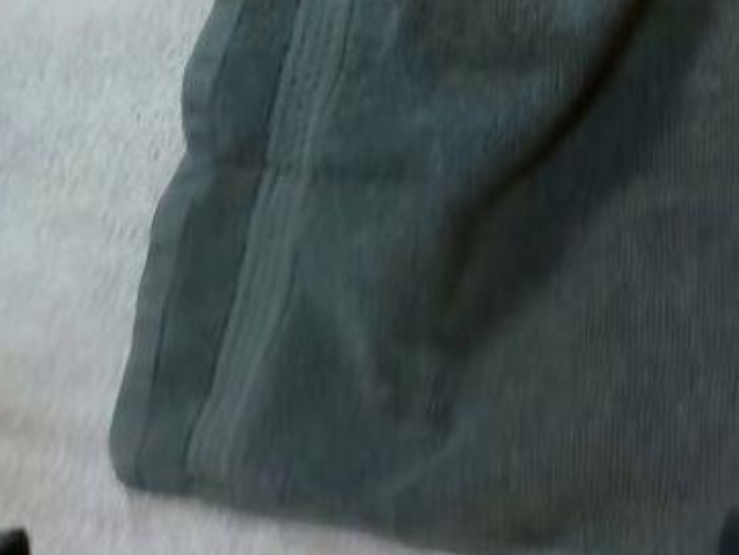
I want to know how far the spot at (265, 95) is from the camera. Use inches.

Its depth is about 20.1in.

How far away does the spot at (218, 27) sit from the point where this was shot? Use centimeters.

53.1cm.

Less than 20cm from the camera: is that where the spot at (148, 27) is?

no

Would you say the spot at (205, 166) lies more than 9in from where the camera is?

yes

